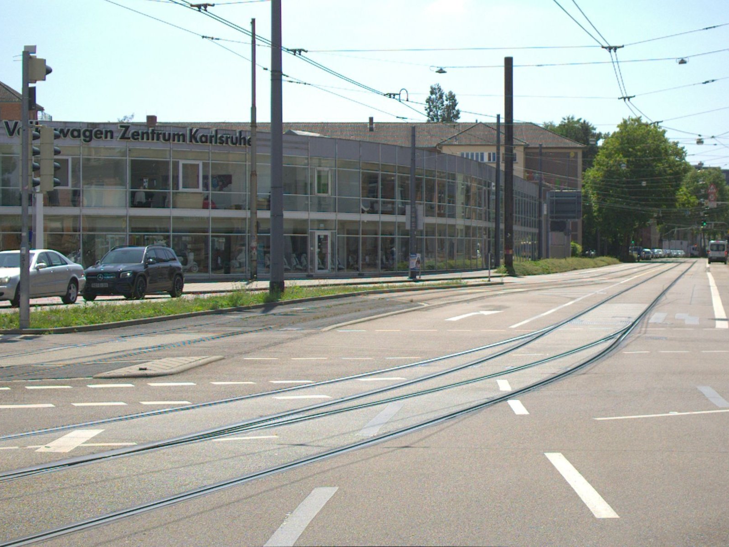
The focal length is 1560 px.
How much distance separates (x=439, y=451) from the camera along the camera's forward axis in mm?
11650

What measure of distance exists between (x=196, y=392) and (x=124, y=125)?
56.6 meters

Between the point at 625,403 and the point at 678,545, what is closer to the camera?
the point at 678,545

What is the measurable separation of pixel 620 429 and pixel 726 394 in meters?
3.53

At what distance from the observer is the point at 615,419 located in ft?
45.8

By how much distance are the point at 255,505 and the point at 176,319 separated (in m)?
22.1

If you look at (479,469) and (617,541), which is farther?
(479,469)

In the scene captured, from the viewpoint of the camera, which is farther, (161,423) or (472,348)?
(472,348)

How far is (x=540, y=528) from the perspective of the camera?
8257 mm

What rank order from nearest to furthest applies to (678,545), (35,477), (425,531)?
(678,545) → (425,531) → (35,477)

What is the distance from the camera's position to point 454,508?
28.8ft

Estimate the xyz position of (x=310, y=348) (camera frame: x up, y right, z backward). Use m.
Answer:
(-1.11, -0.82, -23.42)

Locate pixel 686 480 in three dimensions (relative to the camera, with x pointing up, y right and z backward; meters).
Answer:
(-1.30, 2.04, -9.87)

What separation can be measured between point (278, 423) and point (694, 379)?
688 cm

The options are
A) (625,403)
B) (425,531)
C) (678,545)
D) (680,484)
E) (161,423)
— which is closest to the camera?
(678,545)

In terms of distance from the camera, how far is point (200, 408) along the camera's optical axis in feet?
49.1

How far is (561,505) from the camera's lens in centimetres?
906

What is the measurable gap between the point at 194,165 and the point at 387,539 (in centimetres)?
6657

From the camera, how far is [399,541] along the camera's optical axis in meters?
7.94

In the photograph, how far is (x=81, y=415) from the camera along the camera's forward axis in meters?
14.2

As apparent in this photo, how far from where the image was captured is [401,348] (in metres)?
23.9

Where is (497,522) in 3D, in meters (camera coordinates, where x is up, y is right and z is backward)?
(-1.34, 0.72, -8.48)

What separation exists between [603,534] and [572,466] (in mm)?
2772
